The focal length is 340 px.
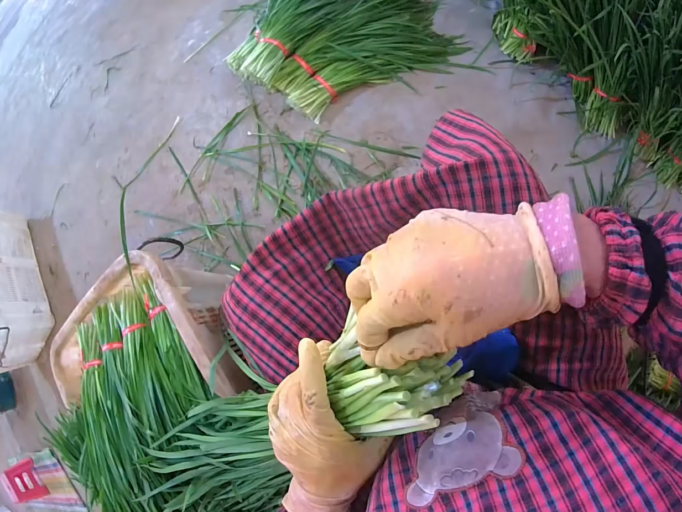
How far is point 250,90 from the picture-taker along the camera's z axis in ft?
2.816

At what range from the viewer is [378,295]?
0.185 meters

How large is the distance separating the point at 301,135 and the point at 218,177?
251 mm

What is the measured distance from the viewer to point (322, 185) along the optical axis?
0.788 m

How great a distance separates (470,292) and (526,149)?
27.71 inches

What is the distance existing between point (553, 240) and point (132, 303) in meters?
0.617

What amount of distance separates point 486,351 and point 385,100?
68.3cm

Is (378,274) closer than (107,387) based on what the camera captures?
Yes

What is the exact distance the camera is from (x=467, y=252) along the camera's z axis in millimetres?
167

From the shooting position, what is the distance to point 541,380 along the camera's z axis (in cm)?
28.6

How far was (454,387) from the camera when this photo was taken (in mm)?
220

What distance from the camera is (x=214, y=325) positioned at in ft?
1.838

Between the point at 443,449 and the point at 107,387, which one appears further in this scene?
the point at 107,387

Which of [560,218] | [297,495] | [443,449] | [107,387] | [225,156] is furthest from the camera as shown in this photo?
[225,156]

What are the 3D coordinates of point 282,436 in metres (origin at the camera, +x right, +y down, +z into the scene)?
(-0.048, 0.146, 0.247)

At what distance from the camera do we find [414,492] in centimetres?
20.4

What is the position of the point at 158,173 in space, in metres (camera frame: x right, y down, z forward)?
(-0.560, -0.251, 0.914)

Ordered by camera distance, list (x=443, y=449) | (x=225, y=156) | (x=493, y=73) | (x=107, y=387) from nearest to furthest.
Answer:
(x=443, y=449) < (x=107, y=387) < (x=493, y=73) < (x=225, y=156)

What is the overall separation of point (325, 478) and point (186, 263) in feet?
2.522

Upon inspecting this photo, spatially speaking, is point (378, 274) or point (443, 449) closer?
point (378, 274)

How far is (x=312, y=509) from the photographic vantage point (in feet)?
0.807

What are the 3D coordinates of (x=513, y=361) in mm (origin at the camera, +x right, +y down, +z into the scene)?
(167, 102, 289)

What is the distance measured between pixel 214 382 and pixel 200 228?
518 mm
